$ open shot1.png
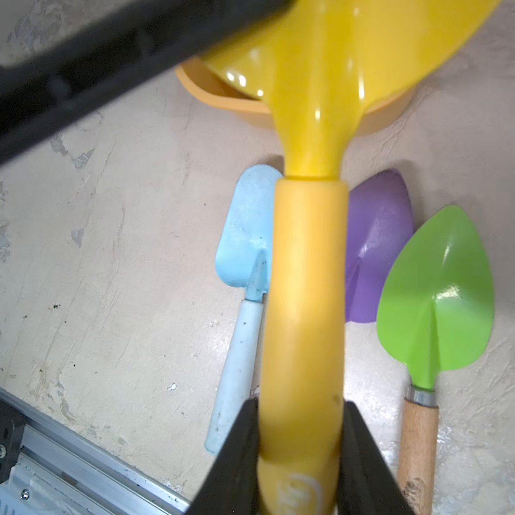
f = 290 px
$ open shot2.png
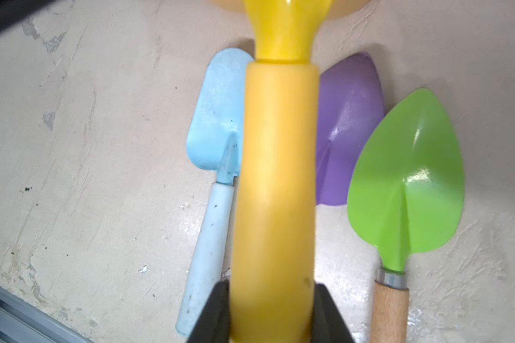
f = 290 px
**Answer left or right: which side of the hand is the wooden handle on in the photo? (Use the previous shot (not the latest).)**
right

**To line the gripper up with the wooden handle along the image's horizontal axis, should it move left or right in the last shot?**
right

